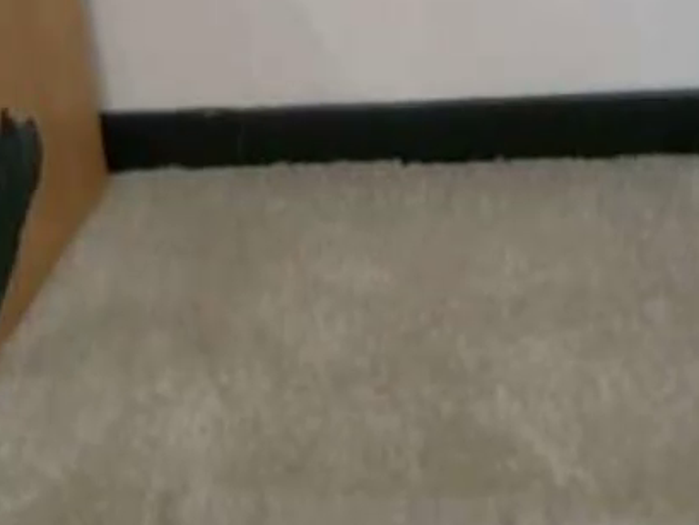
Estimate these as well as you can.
For the surface at (265, 274) and the surface at (257, 508), how much farther from the camera is the first? Use cm.

17.7 cm

For the surface at (192, 17) and the surface at (127, 477), how much farther from the camera is the first? Use cm.

24.3 cm

For the surface at (55, 146) and the surface at (219, 467), how much farther from the camera is the first? Use cm.

19.8 cm

How distant is the surface at (257, 508) from the surface at (219, 467)? Use cm.

4.0 cm

How much distance separates the camera from the surface at (221, 197)? Use cm.

79.6 cm

